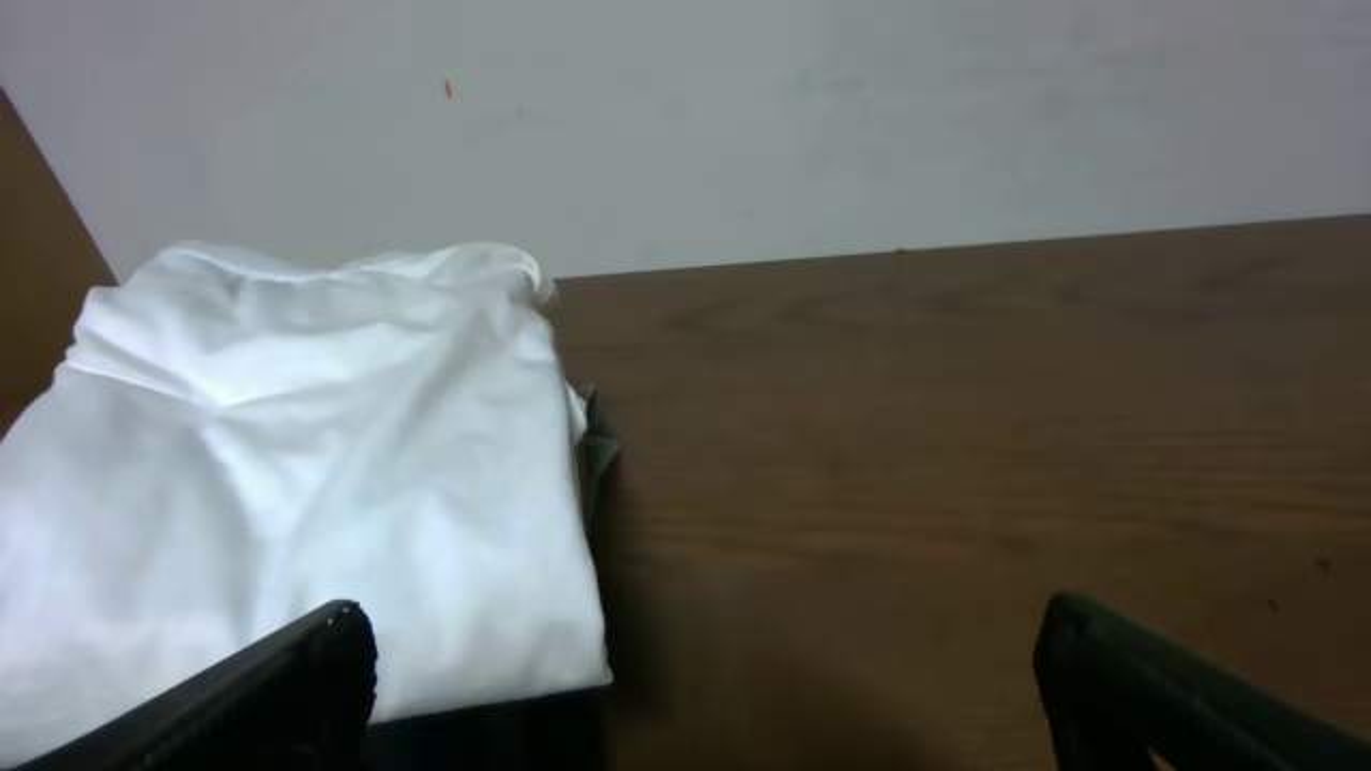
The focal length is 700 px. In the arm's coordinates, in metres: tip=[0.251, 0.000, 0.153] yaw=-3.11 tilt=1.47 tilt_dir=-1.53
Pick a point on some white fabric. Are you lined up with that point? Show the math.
White fabric: pixel (288, 450)
Where the gripper would land if lowered vertically: below the image
Error right in the image ≈ -0.132 m
Error up in the image ≈ 0.111 m
Image right, in the arm's axes = (cos(yaw), sin(yaw)) = (cos(-3.11), sin(-3.11)) = (-1.000, -0.032)
Image up, in the arm's axes = (-sin(yaw), cos(yaw)) = (0.032, -1.000)
Move = error right * image right + error up * image up = -0.132 * (-1.000, -0.032) + 0.111 * (0.032, -1.000) = (0.136, -0.107) m
Goal = tip + move = (0.251, 0.000) + (0.136, -0.107) = (0.387, -0.107) m
Distance to move = sqrt(0.136^2 + (-0.107)^2) = 0.173 m
Lined up (within 0.02 m)? 0.173 >= 0.02, so no
